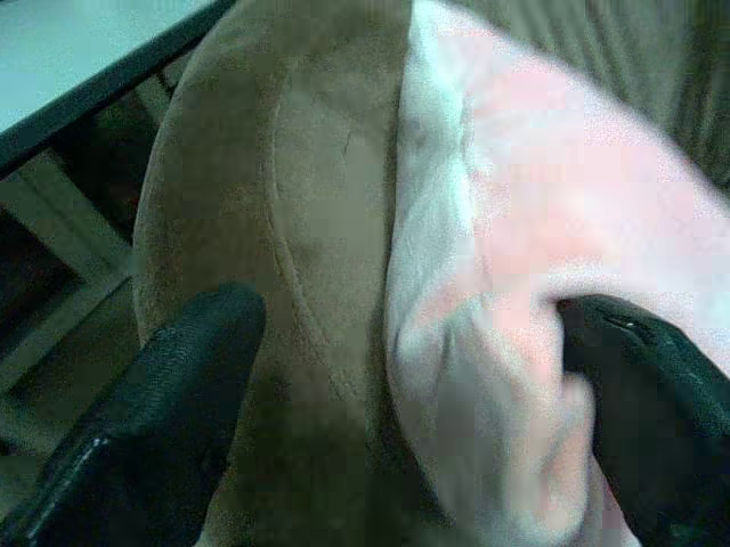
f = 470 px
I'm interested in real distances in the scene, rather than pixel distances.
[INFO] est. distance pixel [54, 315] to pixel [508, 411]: 124 cm.
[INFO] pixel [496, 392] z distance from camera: 8 cm.
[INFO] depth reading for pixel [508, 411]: 8 cm.
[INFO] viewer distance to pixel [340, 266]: 24 cm.
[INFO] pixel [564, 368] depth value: 9 cm.
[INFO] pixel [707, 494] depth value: 7 cm.
